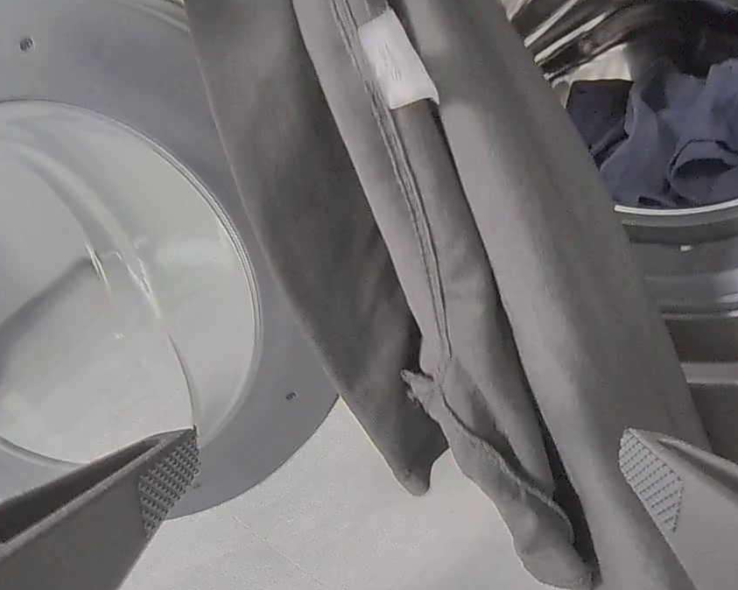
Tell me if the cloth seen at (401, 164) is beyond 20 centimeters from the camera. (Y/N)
N

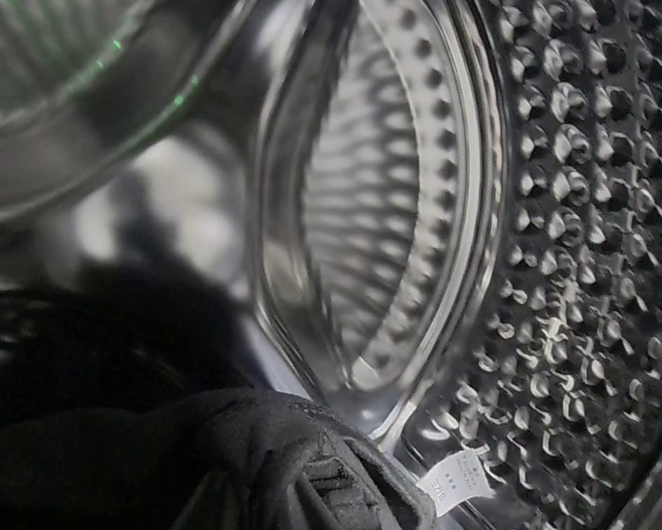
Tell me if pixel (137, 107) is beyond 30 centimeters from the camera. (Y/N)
N

